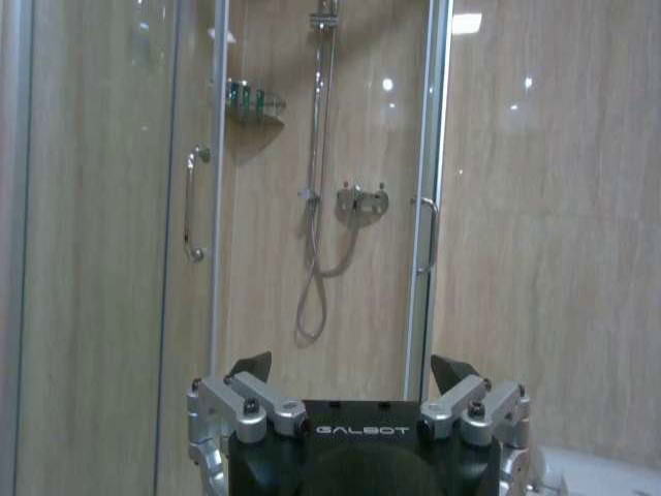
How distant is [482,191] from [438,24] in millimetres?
542

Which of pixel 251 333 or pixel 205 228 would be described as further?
pixel 251 333

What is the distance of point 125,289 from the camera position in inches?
26.82

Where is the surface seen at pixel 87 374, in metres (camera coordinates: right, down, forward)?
(-0.530, 0.197, 0.707)

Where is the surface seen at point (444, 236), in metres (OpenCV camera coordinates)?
(0.411, -0.044, 1.262)

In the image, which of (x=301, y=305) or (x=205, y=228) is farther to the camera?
(x=301, y=305)

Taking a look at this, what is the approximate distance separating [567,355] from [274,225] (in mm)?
1178

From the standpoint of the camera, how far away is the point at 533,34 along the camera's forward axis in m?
1.244

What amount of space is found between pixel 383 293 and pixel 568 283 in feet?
2.179

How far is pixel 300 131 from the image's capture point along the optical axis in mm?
1421

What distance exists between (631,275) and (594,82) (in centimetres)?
53.2

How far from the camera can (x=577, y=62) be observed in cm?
121.3

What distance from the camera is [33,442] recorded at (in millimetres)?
737

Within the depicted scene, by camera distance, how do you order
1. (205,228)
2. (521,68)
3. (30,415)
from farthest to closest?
(521,68) > (30,415) > (205,228)

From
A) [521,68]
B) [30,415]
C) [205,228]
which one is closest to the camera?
[205,228]

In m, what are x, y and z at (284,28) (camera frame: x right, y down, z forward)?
(-0.221, -0.724, 1.442)

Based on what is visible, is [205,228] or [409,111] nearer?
[205,228]

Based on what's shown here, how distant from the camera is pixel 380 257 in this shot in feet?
4.388

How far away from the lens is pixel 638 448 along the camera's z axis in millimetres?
1138

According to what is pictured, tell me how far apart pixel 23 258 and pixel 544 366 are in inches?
60.93

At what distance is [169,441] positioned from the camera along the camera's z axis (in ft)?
2.110

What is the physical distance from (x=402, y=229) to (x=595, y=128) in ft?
2.412

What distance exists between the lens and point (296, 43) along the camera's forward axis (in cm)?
143.1
